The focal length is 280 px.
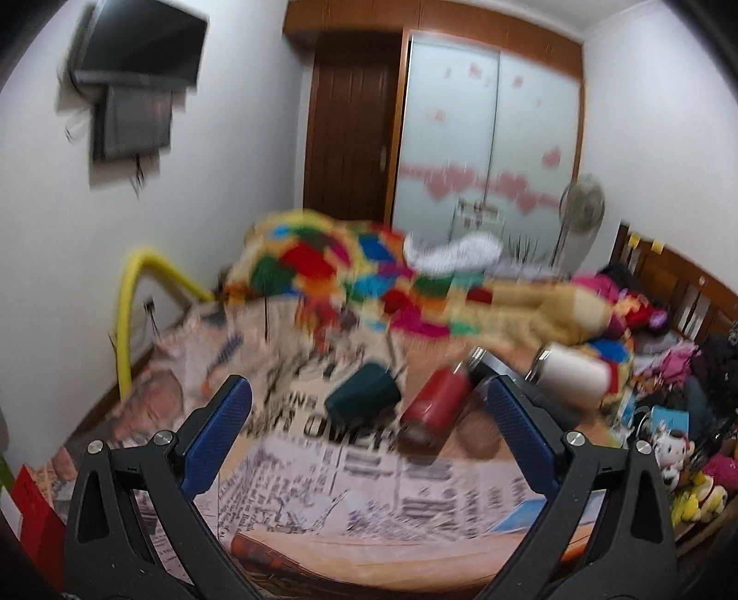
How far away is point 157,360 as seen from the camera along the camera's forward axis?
0.477 m

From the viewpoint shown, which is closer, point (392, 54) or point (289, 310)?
point (289, 310)

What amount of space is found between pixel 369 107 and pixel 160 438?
2931 millimetres

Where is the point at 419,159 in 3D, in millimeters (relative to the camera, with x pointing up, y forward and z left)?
(1057, 1973, -379)

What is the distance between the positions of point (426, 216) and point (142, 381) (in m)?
2.119

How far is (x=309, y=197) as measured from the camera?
280.7 cm

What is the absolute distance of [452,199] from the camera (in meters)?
2.064

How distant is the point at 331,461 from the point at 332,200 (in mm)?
2779

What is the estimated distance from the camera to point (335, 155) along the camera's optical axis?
2.571 m

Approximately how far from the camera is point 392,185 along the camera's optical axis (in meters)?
2.052

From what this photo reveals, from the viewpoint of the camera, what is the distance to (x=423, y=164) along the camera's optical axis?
198.3 cm

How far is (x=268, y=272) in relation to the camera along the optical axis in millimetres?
782

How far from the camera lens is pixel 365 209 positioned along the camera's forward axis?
109.37 inches

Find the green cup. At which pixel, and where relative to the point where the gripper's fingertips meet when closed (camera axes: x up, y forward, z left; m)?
(365, 399), offset (-0.092, 0.206, 0.006)

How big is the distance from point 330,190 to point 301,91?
45.31 inches

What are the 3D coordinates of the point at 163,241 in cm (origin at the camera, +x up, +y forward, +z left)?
(27.5, 109.6, 101.0)

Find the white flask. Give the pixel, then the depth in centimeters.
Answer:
[572, 376], 34.6 centimeters

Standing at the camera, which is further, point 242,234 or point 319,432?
point 242,234

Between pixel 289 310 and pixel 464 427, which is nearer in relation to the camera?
pixel 464 427
